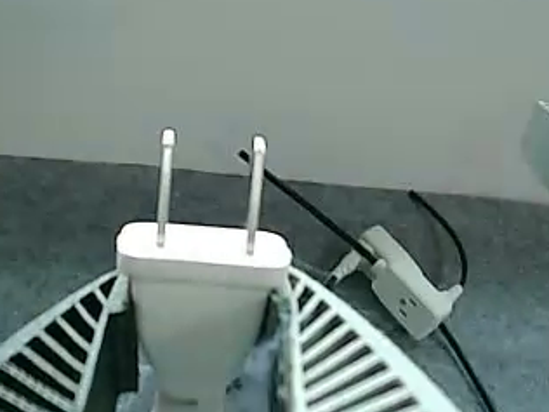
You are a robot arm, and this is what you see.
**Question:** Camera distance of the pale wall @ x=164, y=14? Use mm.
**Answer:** The pale wall @ x=164, y=14 sits 490mm from the camera.

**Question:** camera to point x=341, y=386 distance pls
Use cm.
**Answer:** In camera coordinates, point x=341, y=386 has a depth of 10.2cm.

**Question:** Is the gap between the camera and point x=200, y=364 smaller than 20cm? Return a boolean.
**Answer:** true

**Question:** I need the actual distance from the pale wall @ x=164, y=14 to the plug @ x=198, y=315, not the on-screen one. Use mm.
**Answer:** Going straight from the pale wall @ x=164, y=14 to the plug @ x=198, y=315 covers 390mm.

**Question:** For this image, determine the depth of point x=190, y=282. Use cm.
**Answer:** From the lens, point x=190, y=282 is about 12.7cm away.

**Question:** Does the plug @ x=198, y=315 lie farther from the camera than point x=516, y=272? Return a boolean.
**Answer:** false

